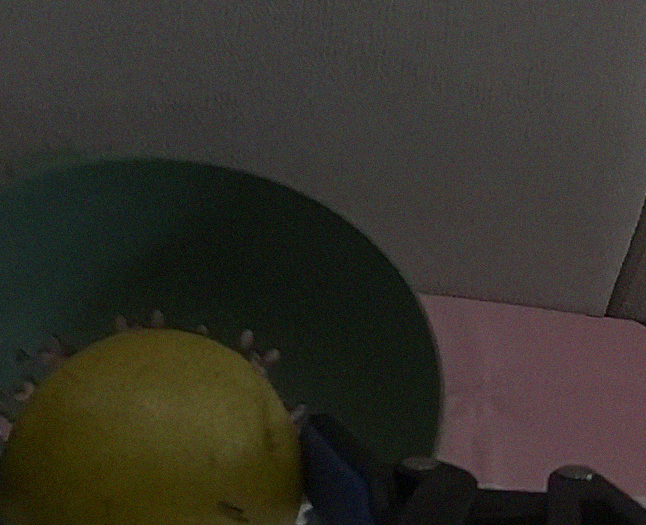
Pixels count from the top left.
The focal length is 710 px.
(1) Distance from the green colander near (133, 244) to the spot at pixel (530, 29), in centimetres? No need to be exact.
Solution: Estimated: 21 cm.
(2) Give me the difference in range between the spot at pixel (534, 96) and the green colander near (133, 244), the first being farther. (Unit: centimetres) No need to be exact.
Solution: 7 cm more distance.
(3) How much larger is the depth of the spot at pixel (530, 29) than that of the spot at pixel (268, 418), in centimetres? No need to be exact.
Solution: Roughly 19 cm farther from the camera.
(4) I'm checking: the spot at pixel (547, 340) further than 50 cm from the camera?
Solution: No
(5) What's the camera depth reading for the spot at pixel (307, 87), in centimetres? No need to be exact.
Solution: Approximately 32 cm.
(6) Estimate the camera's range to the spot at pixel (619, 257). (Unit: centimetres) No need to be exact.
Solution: 37 cm, roughly.
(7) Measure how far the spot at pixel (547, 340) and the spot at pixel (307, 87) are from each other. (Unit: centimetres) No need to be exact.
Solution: Looks like 17 cm.
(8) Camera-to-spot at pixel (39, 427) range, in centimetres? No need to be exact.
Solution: About 12 cm from the camera.
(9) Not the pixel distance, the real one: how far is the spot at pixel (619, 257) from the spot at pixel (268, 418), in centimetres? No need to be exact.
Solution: I get 30 cm.
